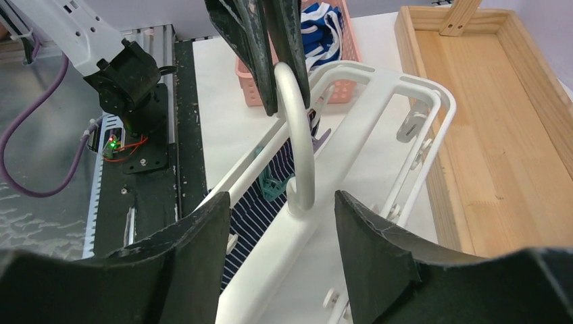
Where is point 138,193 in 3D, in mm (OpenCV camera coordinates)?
(-221, 46, 439)

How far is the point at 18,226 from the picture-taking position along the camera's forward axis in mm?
412

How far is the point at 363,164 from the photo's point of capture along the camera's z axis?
1.535 feet

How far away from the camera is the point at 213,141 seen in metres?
0.497

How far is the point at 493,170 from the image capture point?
1.488 feet

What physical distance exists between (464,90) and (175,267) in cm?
62.5

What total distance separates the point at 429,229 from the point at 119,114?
1.561ft

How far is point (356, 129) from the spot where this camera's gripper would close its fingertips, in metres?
0.103

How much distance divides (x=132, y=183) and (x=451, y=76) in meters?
0.612

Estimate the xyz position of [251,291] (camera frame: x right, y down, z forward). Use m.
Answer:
(-0.020, 0.075, 0.170)

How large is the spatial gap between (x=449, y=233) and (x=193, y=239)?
376 mm

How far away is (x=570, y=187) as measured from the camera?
1.427ft

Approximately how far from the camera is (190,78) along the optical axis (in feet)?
1.930

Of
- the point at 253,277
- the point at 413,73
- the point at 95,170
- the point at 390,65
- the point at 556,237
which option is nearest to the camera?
the point at 253,277

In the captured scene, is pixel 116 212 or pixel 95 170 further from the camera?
pixel 95 170

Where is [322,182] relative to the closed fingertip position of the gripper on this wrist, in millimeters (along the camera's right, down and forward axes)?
(27, -4, 48)

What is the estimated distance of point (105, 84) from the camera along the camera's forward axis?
38.5 cm

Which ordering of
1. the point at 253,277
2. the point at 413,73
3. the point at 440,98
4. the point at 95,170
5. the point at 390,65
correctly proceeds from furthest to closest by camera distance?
the point at 390,65, the point at 413,73, the point at 95,170, the point at 440,98, the point at 253,277

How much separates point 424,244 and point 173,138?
0.482 metres

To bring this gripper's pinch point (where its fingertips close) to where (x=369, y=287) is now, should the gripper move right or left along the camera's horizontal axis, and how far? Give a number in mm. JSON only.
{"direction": "right", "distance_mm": 27}

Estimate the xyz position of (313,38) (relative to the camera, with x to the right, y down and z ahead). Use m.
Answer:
(0.056, -0.246, 0.576)

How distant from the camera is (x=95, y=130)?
1.672 ft

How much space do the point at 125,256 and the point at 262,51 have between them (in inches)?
3.63

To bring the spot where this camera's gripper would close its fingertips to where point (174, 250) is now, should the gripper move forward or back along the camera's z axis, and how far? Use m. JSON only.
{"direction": "back", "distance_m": 0.074}

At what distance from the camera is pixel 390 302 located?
0.071 m

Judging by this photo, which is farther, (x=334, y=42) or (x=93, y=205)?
(x=334, y=42)

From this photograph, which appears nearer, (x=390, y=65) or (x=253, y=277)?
(x=253, y=277)
